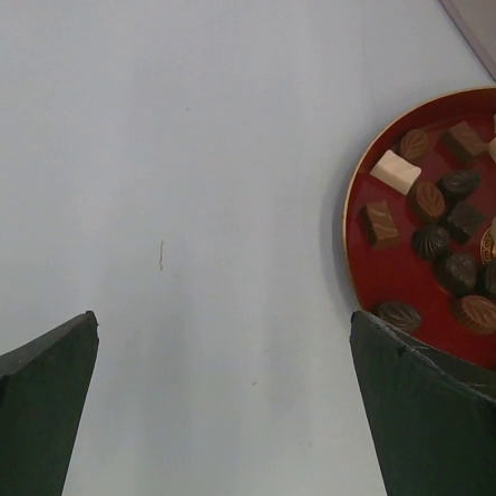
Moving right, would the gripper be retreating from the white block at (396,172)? No
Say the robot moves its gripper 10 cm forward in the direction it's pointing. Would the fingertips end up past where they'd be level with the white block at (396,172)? No
